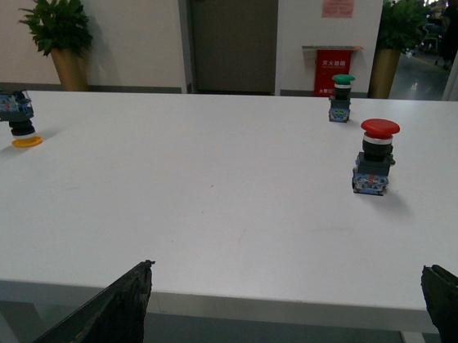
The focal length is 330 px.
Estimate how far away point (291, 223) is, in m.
0.319
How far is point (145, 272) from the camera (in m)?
0.095
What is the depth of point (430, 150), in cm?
47.3
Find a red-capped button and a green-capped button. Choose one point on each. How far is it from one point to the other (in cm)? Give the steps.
Red-capped button: at (379, 128), depth ≈ 33.2 cm
Green-capped button: at (341, 79), depth ≈ 55.6 cm
Gap in the image plane ≈ 13.5 cm
Depth gap = 55.6 − 33.2 = 22.4 cm
Distance = √(gap in the image plane² + depth gap²) = √(13.5² + 22.4²) = 26.2 cm
